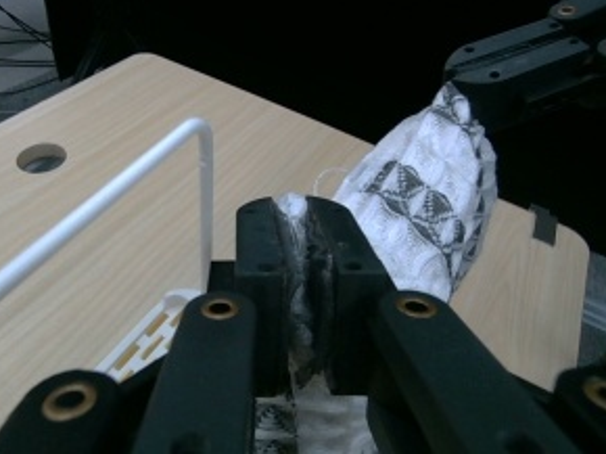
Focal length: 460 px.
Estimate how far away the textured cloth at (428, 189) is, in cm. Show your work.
Physical size: about 4.9 cm
Edge pixels: (385, 137), (478, 248)
Size in pixels = sqrt((478 - 385)^2 + (248 - 137)^2) = 145 px
Distance = focal length * physical size / size in pixels = 460 * 4.9 / 145 = 15.5 cm
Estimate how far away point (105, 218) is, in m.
0.419
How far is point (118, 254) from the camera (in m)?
0.391
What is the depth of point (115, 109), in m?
0.541
